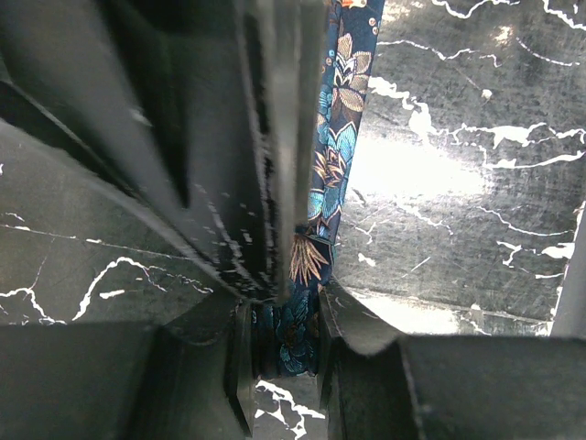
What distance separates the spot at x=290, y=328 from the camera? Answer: It's roughly 121mm from the lens.
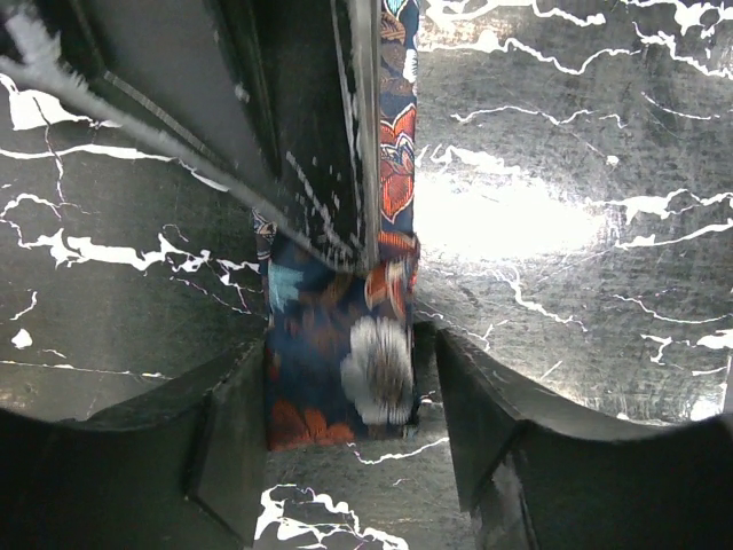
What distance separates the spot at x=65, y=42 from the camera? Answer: It's roughly 82mm from the lens.
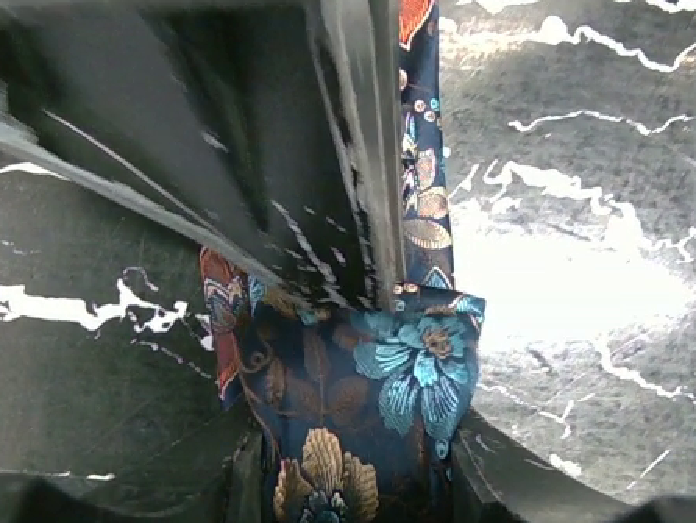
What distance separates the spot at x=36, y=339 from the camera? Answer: It's roughly 157mm from the lens.
